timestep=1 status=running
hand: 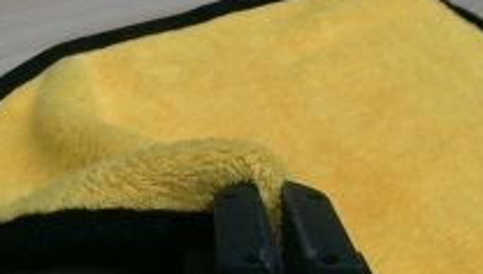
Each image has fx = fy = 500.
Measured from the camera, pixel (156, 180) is 120 millimeters away.
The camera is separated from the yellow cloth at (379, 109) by 248 millimeters.
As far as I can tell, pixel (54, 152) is 171 millimeters from the camera.
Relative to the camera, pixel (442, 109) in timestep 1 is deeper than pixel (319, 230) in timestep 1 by 176 millimeters.
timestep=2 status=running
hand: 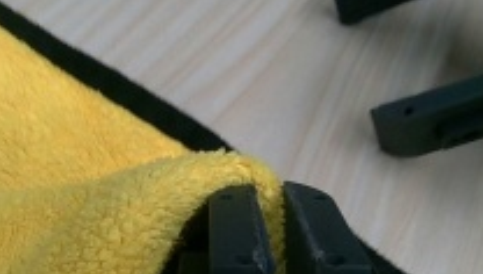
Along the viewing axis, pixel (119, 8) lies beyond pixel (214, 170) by 74 millimeters.
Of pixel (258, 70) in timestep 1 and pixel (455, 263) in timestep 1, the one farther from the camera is pixel (258, 70) in timestep 1.
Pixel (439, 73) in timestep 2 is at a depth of 225 millimeters.
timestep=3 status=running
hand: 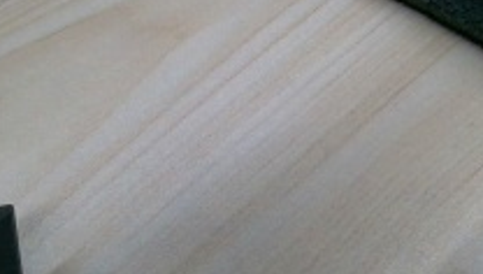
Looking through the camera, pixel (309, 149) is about 114 millimeters away.
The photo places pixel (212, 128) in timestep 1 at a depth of 208 millimeters.
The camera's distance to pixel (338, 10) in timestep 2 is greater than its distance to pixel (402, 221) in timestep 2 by 51 millimeters.
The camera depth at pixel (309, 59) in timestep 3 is 128 millimeters.
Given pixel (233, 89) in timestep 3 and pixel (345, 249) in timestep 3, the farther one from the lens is pixel (233, 89) in timestep 3.
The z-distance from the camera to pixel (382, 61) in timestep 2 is 216 millimeters.
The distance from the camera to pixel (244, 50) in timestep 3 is 129 millimeters.
